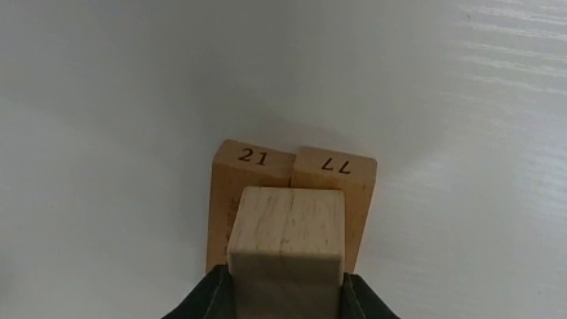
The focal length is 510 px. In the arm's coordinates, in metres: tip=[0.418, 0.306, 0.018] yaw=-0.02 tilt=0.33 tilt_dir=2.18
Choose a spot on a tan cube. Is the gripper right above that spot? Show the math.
Tan cube: pixel (287, 247)
Spot straight below the gripper: (285, 279)
Offset right in the picture: about 0.003 m
Offset up in the picture: about 0.020 m
Picture right, in the arm's axes = (cos(yaw), sin(yaw)) = (cos(-0.02), sin(-0.02)) = (1.000, -0.020)
Picture up, in the arm's axes = (-sin(yaw), cos(yaw)) = (0.020, 1.000)
Move = offset right * picture right + offset up * picture up = 0.003 * (1.000, -0.020) + 0.020 * (0.020, 1.000) = (0.003, 0.020) m
New position = tip + move = (0.418, 0.306) + (0.003, 0.020) = (0.421, 0.326) m
Distance to move = sqrt(0.003^2 + 0.020^2) = 0.02022 m
Lined up (within 0.02 m)? 0.02022 >= 0.02, so no
